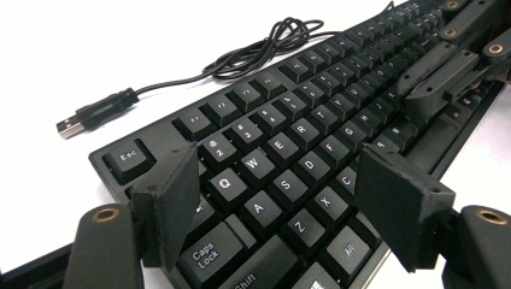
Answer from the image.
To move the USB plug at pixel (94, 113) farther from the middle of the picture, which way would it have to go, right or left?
left

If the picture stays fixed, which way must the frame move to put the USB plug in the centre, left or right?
left

